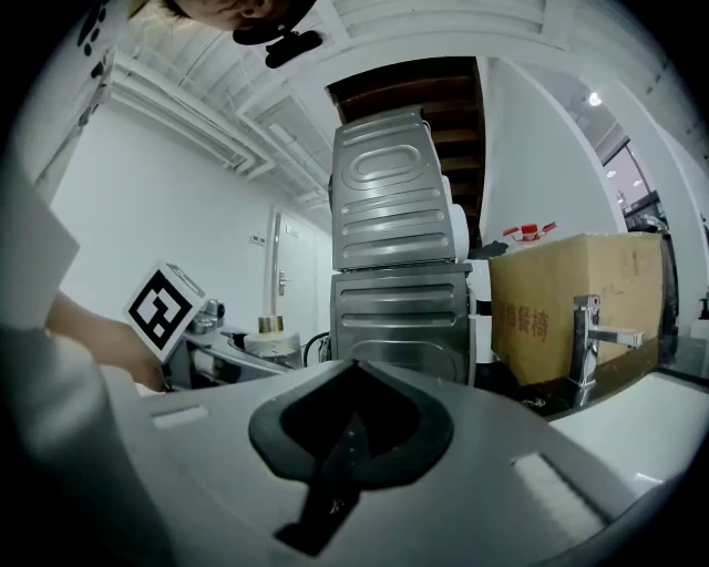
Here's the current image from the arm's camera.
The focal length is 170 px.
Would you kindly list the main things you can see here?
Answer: Stacked metal appliances, a cardboard box, a tap, a basin, a door, a marker cube and part of a person.
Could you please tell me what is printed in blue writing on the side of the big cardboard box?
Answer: The writing is red, not blue.
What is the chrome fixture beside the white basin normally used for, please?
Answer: Running water for washing.
is the grey ribbed metal cabinet @ (x=398, y=256) nearer to camera compared to the spot at (x=327, y=158)
Yes or no?
Answer: yes
The spot at (x=232, y=166) — depth?
Answer: Depth: 136 cm.
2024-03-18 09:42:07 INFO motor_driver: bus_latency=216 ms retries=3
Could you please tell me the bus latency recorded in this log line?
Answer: 216 ms
